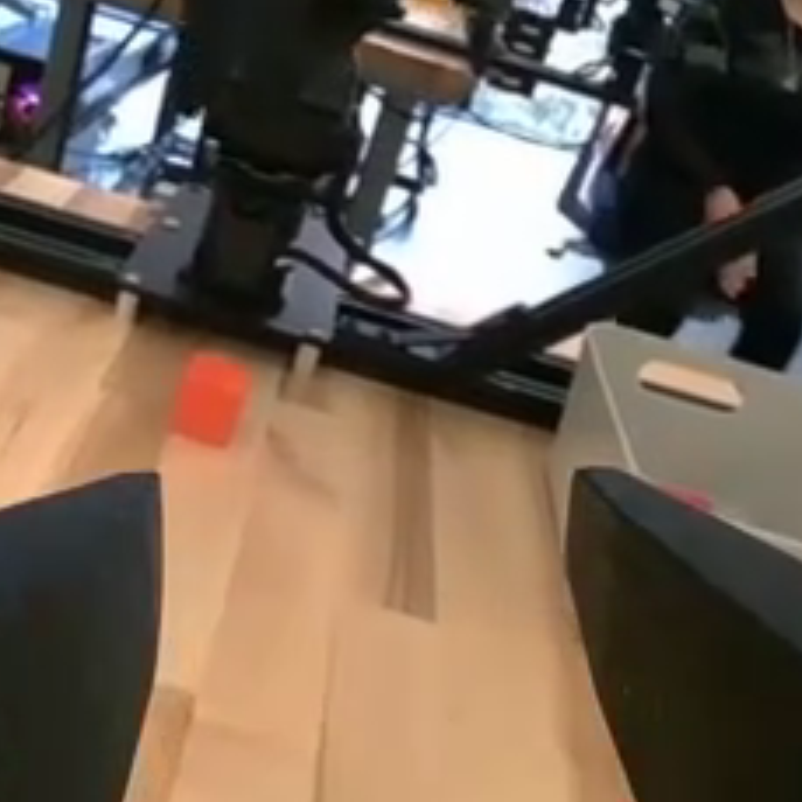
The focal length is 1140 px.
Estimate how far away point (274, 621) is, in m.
0.45
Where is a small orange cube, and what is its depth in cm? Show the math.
Pixel: (218, 379)
Edge pixels: (197, 440), (225, 357)
Span in pixels = sqrt((225 - 197)^2 + (440 - 357)^2) = 88 px
True span ≈ 4.4 cm
Distance = focal length * true span / span in pixels = 1140 * 4.4 / 88 = 57.0 cm
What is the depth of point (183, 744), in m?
0.38
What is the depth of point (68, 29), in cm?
198.4
